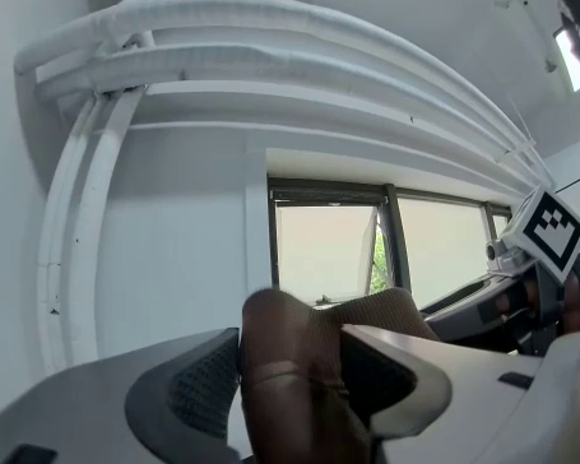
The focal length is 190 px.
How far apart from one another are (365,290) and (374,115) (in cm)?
125.8

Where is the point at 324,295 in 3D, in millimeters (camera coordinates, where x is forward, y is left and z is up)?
(1389, -258, -475)

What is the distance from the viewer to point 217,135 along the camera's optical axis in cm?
84.9

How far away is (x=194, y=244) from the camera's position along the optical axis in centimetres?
72.1

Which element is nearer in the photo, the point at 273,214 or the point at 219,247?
the point at 219,247

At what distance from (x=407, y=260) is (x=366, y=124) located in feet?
3.092

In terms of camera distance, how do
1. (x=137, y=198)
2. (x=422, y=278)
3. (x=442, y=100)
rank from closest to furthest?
(x=137, y=198) → (x=442, y=100) → (x=422, y=278)

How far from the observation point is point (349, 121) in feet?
3.342

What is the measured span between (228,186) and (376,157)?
32.87 inches

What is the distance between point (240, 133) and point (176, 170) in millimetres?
350

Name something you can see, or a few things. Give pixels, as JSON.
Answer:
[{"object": "jacket fabric", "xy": [301, 423]}]

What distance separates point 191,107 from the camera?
2.713 feet

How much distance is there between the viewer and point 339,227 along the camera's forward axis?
1367mm

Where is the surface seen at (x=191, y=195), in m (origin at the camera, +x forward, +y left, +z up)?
(0.761, 0.415, 0.156)

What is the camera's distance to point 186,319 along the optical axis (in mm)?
649

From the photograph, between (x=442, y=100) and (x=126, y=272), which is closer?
(x=126, y=272)

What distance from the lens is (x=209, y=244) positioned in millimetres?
734

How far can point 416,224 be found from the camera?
4.579 feet
